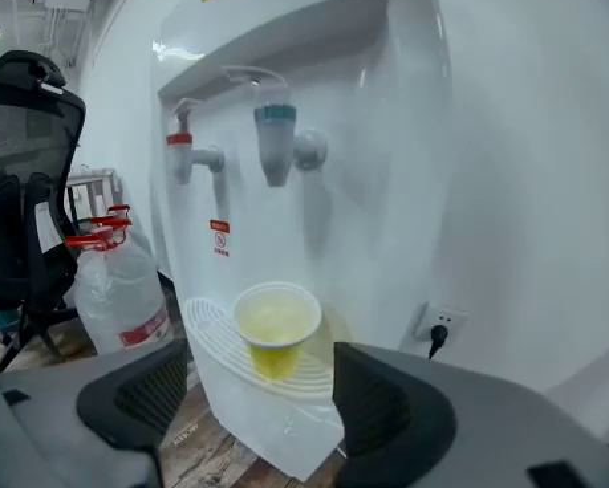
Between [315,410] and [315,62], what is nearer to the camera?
[315,62]

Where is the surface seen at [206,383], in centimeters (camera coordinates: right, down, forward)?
(-18.9, 29.4, 33.3)

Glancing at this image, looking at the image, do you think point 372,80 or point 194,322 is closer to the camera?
point 372,80

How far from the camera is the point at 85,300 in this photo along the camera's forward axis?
11.45 inches

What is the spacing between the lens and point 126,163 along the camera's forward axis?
824 millimetres

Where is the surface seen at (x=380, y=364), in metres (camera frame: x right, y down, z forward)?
(0.030, 0.045, 0.070)

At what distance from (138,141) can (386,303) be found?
1164 mm

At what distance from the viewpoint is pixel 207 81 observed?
0.147 m

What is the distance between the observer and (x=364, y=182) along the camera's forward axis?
124 mm

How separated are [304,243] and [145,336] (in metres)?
0.567

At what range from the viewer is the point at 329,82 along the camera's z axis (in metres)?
0.112

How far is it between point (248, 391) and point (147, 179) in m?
0.979

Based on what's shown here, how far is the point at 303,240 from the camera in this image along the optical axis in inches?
6.36

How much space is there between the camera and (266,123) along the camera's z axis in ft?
0.306

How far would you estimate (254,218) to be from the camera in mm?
180

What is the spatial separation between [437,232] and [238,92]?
18.6cm

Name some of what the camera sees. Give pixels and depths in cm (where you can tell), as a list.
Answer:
- black office chair [16,203]
- teal tap [275,137]: 9.6 cm
- white ribbed drip tray [215,354]: 18.4 cm
- cup [277,328]
- water dispenser [288,57]
- red tap [183,150]: 14.1 cm

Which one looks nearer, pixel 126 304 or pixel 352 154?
pixel 352 154
